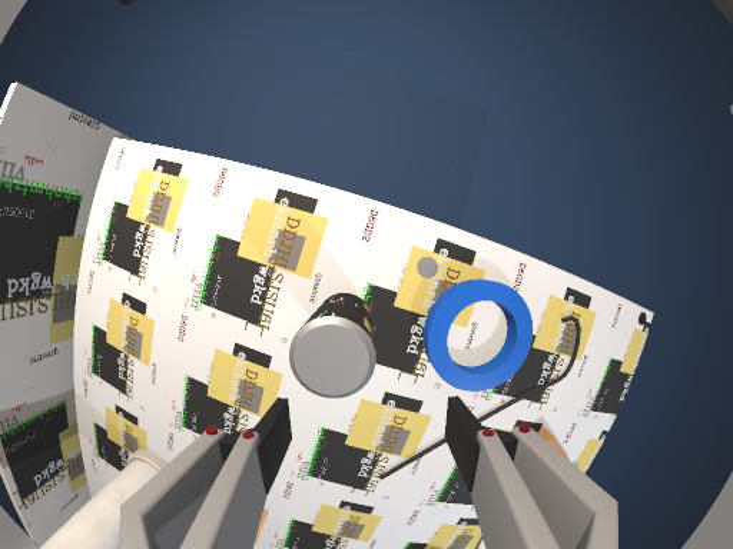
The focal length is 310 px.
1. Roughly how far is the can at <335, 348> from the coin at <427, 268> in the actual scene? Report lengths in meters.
Just about 0.160 m.
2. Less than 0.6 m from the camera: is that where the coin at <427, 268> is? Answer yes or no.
Yes.
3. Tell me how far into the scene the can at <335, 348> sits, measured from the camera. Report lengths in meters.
It's roughly 0.179 m from the lens.
